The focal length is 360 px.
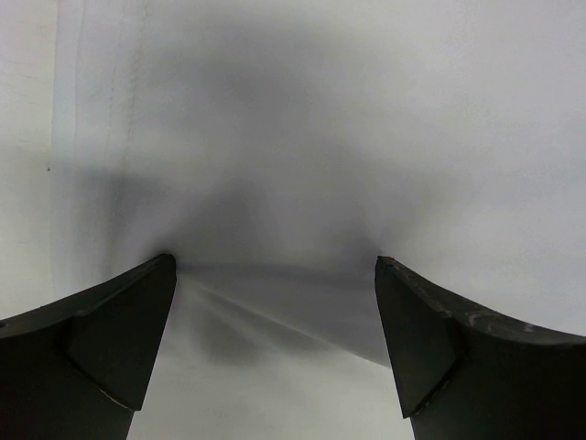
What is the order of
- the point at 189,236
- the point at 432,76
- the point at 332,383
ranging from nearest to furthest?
the point at 432,76 < the point at 189,236 < the point at 332,383

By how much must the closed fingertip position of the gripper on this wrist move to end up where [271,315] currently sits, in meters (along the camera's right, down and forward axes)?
(-0.001, 0.025, 0.014)

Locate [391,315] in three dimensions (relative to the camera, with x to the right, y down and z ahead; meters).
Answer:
(0.037, 0.032, 0.126)

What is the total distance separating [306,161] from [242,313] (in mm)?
74

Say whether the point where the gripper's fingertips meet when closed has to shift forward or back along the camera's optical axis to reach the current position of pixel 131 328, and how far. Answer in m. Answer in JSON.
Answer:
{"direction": "back", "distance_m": 0.039}

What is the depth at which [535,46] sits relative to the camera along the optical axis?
118 mm

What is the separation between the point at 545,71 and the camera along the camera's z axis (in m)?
0.122

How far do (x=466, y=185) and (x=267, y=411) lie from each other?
147mm

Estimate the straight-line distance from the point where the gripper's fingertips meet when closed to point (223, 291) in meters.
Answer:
0.027

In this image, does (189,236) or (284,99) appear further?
(189,236)

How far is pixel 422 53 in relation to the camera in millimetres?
119

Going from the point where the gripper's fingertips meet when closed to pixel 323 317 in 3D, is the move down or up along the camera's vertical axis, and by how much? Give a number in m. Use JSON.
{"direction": "down", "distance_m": 0.026}

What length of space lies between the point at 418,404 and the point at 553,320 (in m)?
0.110

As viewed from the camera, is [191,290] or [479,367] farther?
[191,290]

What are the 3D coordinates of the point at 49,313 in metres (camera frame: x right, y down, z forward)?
(-0.057, 0.022, 0.086)

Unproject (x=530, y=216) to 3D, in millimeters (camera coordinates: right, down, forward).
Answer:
(99, -3, 144)

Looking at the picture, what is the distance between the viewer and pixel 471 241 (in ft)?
0.487

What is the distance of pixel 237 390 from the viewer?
18.2cm

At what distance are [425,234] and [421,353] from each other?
6.2 cm

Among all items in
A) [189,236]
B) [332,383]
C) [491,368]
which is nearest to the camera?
[491,368]

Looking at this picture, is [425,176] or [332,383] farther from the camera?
[332,383]

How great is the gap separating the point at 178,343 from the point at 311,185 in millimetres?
99

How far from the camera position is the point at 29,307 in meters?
0.159

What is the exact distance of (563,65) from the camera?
121mm

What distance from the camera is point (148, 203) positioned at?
0.460 ft

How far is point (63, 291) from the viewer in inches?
6.15

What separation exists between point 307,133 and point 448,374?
8.7 cm
